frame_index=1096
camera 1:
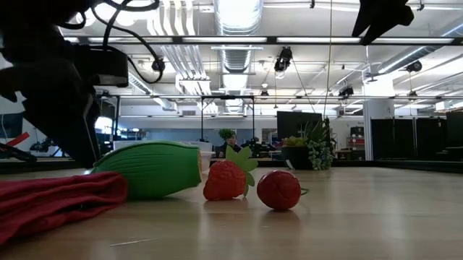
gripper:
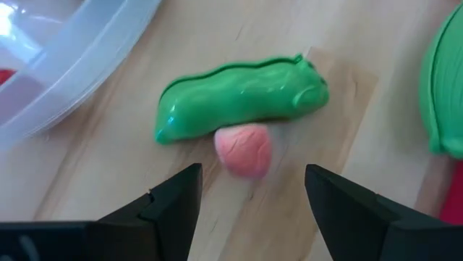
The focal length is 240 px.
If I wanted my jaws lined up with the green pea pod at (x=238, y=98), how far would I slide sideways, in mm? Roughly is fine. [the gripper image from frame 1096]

Relative to the jaws, the side-to-side position of the green pea pod at (x=238, y=98) is 7 mm to the left.

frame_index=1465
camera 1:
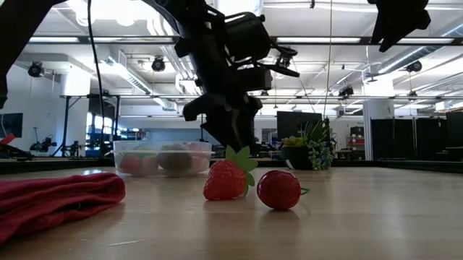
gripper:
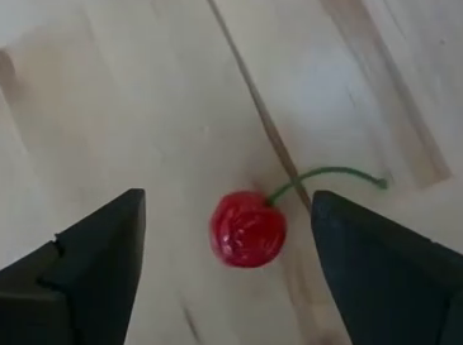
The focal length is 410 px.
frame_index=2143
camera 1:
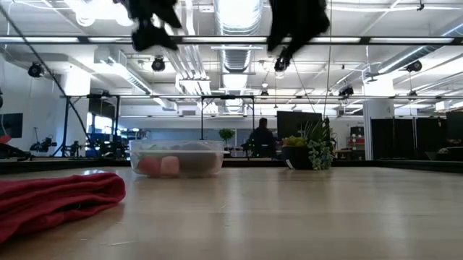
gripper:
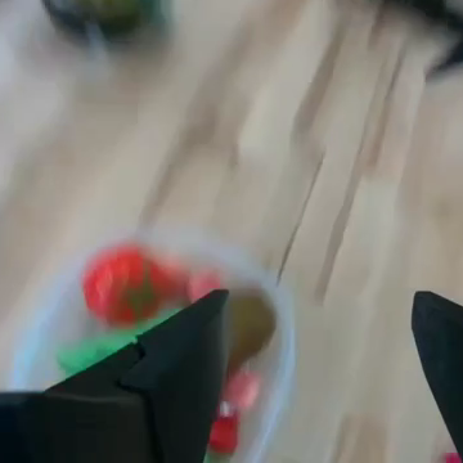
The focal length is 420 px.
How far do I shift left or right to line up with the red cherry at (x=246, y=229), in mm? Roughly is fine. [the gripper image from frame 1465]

The arm's lateral step to align the jaws with the red cherry at (x=246, y=229) is 9 mm to the right.

